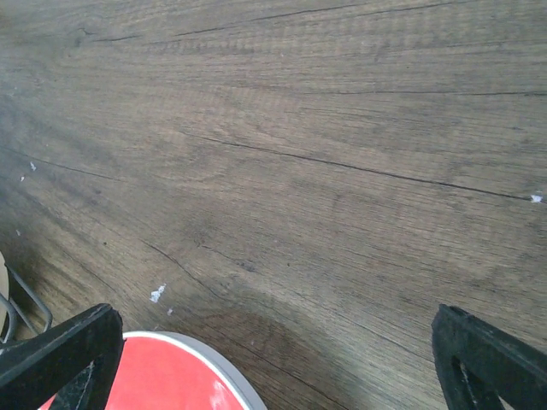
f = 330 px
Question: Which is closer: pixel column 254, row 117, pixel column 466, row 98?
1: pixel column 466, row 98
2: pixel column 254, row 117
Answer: 1

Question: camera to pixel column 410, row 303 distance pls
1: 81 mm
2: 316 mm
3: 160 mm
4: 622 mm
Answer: 3

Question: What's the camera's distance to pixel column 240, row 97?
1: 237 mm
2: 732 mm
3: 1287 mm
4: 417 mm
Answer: 1

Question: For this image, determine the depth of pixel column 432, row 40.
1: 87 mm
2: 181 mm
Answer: 2

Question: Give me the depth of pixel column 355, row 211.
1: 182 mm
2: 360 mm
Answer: 1

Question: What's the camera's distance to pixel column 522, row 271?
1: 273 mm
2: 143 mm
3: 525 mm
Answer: 2

